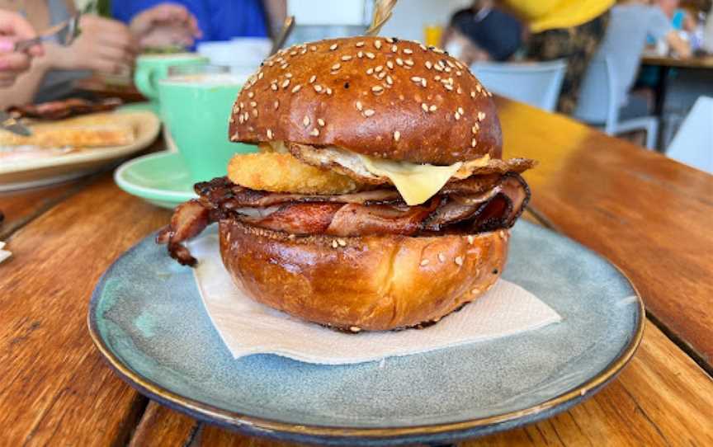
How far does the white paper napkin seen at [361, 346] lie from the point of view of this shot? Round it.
roughly 12 in
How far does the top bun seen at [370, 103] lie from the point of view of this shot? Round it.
roughly 12 in
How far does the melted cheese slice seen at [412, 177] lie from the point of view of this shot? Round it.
roughly 13 in
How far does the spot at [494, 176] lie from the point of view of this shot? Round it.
roughly 14 in
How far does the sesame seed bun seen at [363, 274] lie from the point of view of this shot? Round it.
roughly 12 in
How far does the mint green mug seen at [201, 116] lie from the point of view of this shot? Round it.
roughly 19 in
